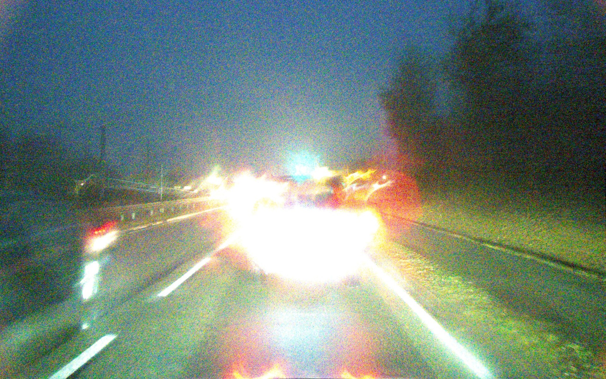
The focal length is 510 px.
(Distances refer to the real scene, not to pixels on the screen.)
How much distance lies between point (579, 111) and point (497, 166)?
25.8 ft

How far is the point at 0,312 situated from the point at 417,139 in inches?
1265

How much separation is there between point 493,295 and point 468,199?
18.8m

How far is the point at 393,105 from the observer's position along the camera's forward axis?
35.3 meters

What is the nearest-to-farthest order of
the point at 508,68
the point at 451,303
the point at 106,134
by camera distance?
the point at 451,303, the point at 508,68, the point at 106,134

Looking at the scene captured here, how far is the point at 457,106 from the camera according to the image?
28.4 m

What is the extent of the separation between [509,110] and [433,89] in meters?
14.3

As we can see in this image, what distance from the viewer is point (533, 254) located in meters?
13.0

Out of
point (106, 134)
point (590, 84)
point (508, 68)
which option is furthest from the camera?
point (106, 134)

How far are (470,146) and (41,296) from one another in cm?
2332

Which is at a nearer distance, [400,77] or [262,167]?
[262,167]

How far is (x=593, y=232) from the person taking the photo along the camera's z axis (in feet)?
42.5

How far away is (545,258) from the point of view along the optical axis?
38.4ft

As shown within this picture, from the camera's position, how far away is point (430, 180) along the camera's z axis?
1335 inches

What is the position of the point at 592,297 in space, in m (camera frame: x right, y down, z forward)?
(3.93, 1.46, 7.03)

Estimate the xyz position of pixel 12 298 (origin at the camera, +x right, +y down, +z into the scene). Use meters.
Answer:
(-2.72, 0.98, 4.70)

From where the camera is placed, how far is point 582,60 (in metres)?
17.3

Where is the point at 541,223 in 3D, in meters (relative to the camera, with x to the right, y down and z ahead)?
(7.23, 1.10, 15.79)

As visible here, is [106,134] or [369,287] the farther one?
[106,134]

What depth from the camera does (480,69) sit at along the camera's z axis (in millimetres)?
21482

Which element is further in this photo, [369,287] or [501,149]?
[501,149]

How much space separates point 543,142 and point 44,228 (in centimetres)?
1763

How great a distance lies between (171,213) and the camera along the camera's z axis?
24648mm
